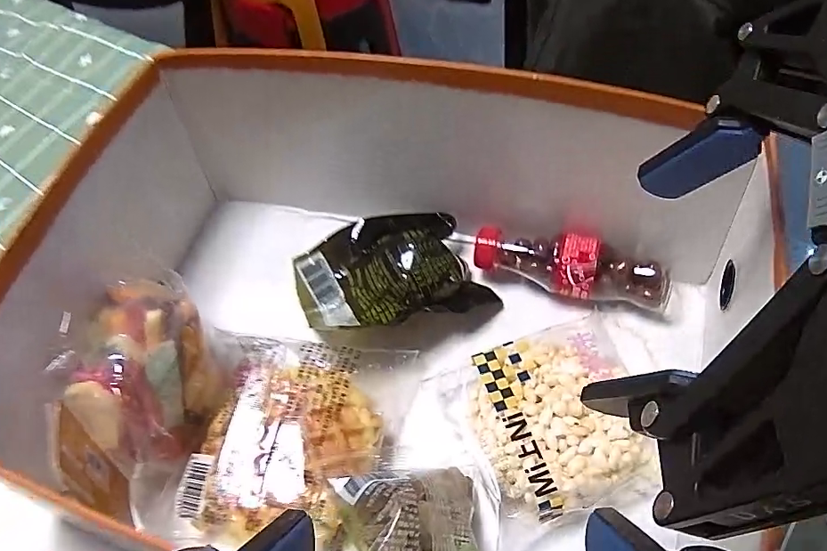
What is the longest measurement of the dark green packet near column 379, row 270 (centimetres)? The estimated length of the dark green packet near column 379, row 270 is 8.7 cm.
